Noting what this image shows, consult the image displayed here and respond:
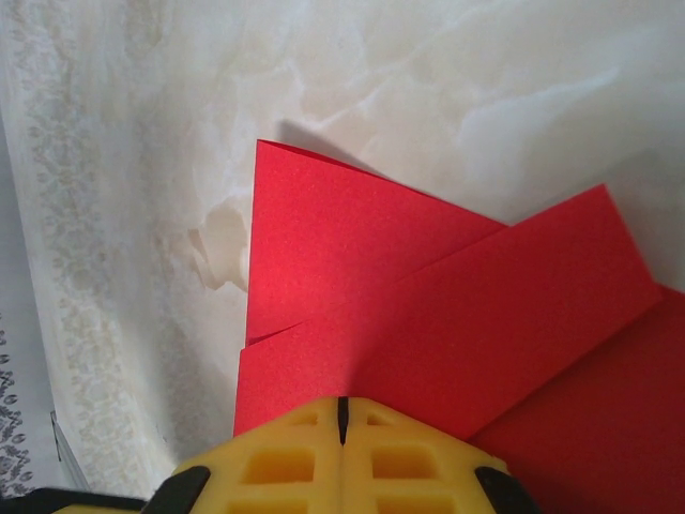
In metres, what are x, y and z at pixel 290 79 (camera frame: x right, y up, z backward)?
(-0.012, 0.041, -0.094)

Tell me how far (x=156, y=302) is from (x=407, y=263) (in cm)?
14.6

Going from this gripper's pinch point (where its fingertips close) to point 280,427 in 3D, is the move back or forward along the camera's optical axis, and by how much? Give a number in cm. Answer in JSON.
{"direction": "back", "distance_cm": 1.7}

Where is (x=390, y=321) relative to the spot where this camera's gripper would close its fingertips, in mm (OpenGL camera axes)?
(8, 24, 14)

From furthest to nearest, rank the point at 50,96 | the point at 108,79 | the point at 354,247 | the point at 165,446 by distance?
1. the point at 50,96
2. the point at 165,446
3. the point at 108,79
4. the point at 354,247

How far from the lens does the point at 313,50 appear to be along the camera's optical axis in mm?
87

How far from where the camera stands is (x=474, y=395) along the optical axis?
0.069 m

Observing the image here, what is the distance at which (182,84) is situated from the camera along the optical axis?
13.3cm

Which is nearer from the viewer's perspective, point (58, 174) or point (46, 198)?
point (58, 174)

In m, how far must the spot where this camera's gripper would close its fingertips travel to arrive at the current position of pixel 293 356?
0.020

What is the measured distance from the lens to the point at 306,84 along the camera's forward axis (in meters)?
0.090

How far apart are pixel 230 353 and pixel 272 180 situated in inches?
2.61

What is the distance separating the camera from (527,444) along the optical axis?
6.4 centimetres

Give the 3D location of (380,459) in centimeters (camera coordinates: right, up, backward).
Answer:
(0.6, -3.3, -7.1)

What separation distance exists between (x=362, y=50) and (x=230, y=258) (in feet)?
0.240

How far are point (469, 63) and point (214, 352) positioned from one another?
0.402 feet

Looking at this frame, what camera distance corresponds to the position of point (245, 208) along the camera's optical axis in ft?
0.382

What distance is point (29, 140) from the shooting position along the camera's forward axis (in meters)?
0.370

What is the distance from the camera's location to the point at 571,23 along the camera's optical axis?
52mm

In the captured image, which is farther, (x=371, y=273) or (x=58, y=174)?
(x=58, y=174)

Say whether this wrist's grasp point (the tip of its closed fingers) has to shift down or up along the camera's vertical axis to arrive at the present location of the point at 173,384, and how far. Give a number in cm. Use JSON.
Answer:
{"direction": "down", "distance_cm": 1.9}

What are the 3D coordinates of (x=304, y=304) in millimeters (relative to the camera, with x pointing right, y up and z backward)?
(-9, -10, -97)

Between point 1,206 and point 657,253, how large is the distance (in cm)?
68.7

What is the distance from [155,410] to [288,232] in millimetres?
164

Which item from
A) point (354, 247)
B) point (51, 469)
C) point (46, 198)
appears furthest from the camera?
point (51, 469)

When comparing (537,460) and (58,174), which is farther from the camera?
(58,174)

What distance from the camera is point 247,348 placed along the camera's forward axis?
0.119 m
